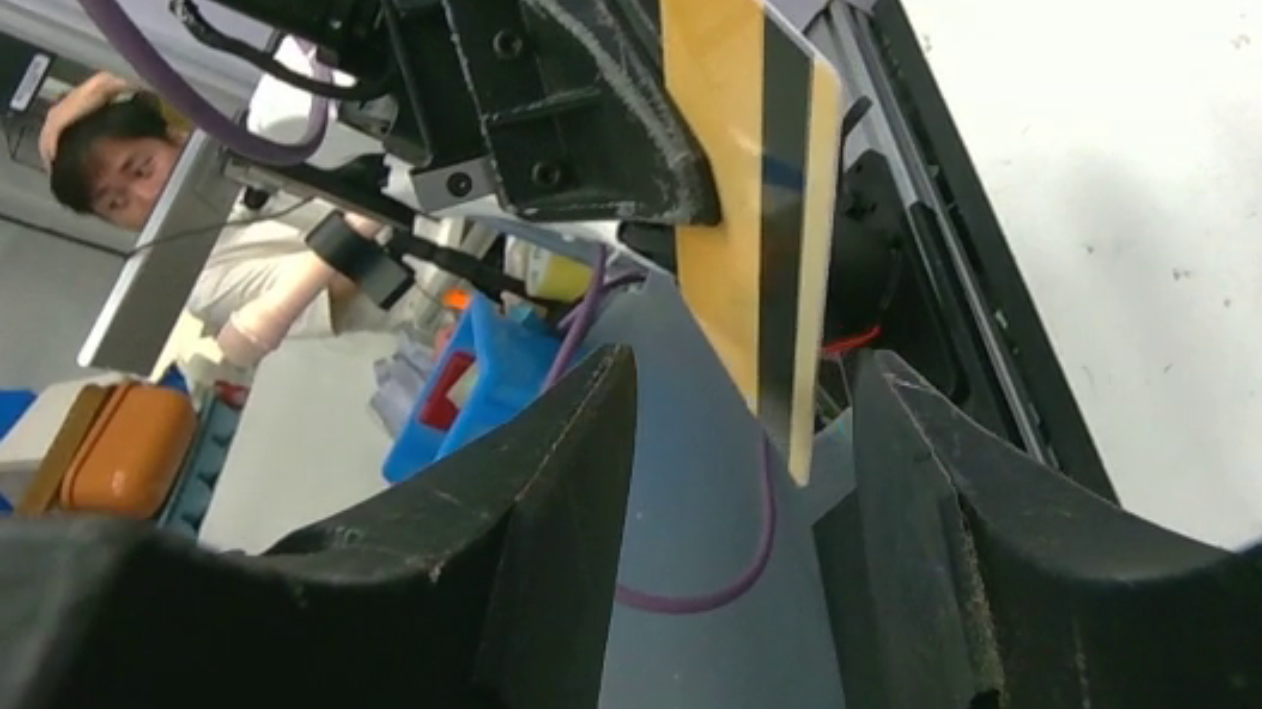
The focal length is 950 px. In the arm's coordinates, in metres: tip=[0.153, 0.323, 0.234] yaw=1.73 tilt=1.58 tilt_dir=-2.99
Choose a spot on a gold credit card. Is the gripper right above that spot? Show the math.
Gold credit card: pixel (757, 97)
Going straight down, the gripper lands at: (773, 379)
Gap right in the picture: about 0.035 m
Gap up in the picture: about 0.017 m
Picture right, in the arm's axes = (cos(yaw), sin(yaw)) = (cos(1.73), sin(1.73)) = (-0.159, 0.987)
Picture up, in the arm's axes = (-sin(yaw), cos(yaw)) = (-0.987, -0.159)
Move = gap right * picture right + gap up * picture up = 0.035 * (-0.159, 0.987) + 0.017 * (-0.987, -0.159) = (-0.022, 0.032) m
Target = tip + move = (0.153, 0.323) + (-0.022, 0.032) = (0.131, 0.355) m
Length of the move = sqrt((-0.022)^2 + 0.032^2) = 0.039 m
Lined up (within 0.02 m)? 0.039 >= 0.02, so no
